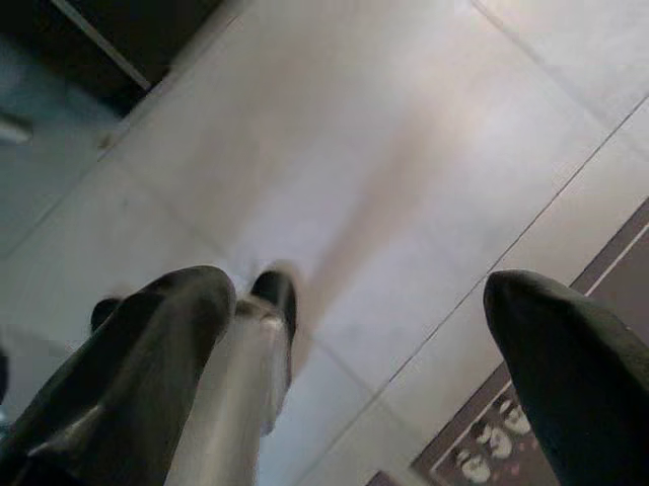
<question>Please tell me the depth of point column 630, row 48 as seen from the camera. I need it in cm. Leave out the unit.</question>
<answer>65.8</answer>
<question>Find the distance between point column 177, row 205 and the camera. I need it in cm. Leave out the unit.</question>
<answer>64.1</answer>
<question>Estimate the camera's range to point column 192, row 239. I need it in cm. Leave out the unit.</question>
<answer>64.1</answer>
<question>Is it more than 30 cm from the camera to point column 385, row 260?</question>
<answer>yes</answer>
<question>Report the depth value at point column 161, row 206. I need it in cm. Leave out the unit.</question>
<answer>64.1</answer>
<question>From the camera, how far is point column 262, row 200, in cm? Leave out the unit.</question>
<answer>64.0</answer>
<question>From where this photo was taken, how far away is point column 346, row 307, in cm? Leave out the unit.</question>
<answer>64.5</answer>
